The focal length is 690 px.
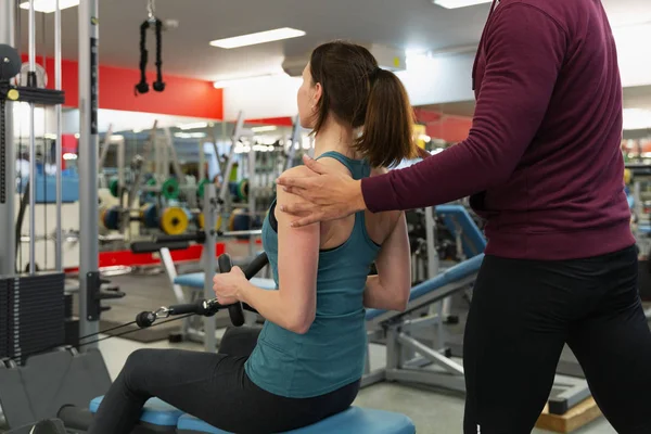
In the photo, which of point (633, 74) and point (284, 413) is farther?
point (633, 74)

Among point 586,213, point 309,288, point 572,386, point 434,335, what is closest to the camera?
point 586,213

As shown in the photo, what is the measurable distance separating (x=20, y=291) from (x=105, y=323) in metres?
2.73

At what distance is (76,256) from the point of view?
8336 mm

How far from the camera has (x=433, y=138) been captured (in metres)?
8.69

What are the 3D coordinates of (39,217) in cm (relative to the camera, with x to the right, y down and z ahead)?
(-312, 1, 754)

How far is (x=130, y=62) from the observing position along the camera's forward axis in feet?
30.0

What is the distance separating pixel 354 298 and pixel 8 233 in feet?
6.63

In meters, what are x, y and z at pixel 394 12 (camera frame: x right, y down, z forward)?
(0.66, -1.95, 6.60)

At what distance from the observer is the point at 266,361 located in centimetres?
138

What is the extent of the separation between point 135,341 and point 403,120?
376 centimetres

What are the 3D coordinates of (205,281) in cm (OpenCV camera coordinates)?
(-69, 37, 397)

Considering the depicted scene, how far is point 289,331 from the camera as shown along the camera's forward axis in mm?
1351

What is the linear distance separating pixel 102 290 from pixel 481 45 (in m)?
2.31

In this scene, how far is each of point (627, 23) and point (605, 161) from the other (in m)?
7.04

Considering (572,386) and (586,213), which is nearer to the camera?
(586,213)

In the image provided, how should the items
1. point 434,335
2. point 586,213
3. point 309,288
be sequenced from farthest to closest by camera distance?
point 434,335
point 309,288
point 586,213

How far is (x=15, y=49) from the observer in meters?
2.73

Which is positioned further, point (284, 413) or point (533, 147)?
point (284, 413)

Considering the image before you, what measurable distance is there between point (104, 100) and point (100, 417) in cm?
837

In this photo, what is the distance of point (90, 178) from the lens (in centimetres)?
291

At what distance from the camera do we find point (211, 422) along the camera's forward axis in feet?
4.79

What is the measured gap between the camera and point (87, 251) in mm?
2932
